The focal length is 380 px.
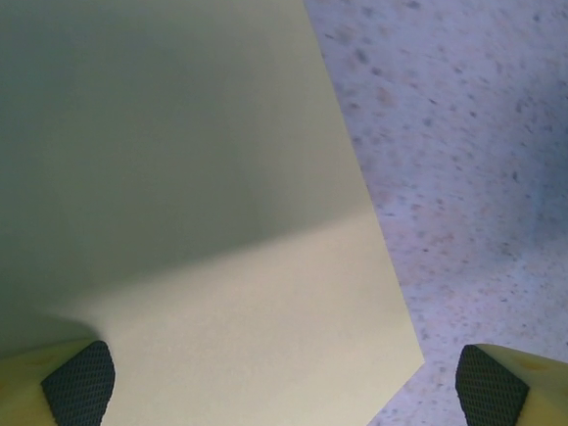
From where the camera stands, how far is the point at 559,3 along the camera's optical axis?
0.172 meters

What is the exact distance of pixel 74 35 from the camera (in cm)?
7.6

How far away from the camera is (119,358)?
95mm

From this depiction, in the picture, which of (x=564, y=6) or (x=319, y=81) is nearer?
(x=319, y=81)

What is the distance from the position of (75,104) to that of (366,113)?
8.3 centimetres

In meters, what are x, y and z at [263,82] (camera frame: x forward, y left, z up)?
(0.101, 0.005, 0.034)

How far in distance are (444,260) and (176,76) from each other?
132mm

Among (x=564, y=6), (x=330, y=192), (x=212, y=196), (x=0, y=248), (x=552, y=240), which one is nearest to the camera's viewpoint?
(x=0, y=248)

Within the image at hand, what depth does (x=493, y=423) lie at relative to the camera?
0.254ft

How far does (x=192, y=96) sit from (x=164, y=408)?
0.278ft

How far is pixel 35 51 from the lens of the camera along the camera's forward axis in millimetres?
73

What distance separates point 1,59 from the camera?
71 millimetres

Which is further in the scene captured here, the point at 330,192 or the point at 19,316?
the point at 330,192

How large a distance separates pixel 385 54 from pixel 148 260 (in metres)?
0.095

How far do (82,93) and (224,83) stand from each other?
0.107ft

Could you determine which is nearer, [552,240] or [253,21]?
[253,21]

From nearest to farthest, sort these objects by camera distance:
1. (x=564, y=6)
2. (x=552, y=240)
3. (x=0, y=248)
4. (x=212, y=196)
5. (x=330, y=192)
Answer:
(x=0, y=248), (x=212, y=196), (x=330, y=192), (x=564, y=6), (x=552, y=240)

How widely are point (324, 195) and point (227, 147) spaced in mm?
37

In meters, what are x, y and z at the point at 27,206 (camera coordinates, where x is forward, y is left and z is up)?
(0.078, 0.053, 0.001)

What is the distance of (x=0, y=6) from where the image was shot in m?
0.069

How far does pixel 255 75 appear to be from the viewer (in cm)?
10.0

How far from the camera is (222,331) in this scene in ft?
0.362

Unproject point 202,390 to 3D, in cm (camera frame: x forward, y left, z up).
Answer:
(11.0, 2.4, -5.2)
